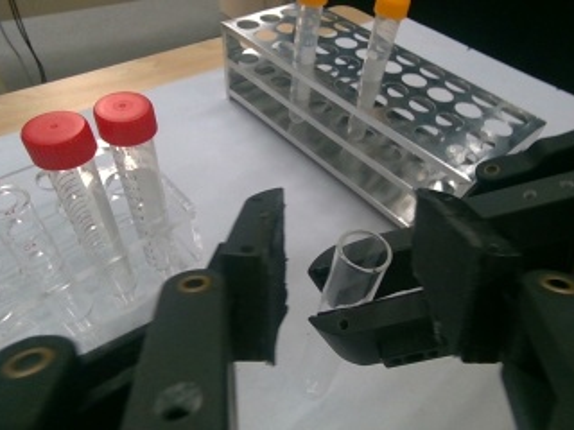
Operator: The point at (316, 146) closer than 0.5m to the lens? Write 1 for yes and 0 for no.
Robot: 1
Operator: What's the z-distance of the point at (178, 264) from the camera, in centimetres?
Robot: 21.1cm
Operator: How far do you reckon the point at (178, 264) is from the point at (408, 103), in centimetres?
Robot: 17.9cm
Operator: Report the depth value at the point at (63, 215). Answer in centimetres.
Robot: 18.4cm
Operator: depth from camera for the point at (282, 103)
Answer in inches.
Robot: 12.3in
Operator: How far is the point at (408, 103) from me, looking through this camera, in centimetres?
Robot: 25.8cm
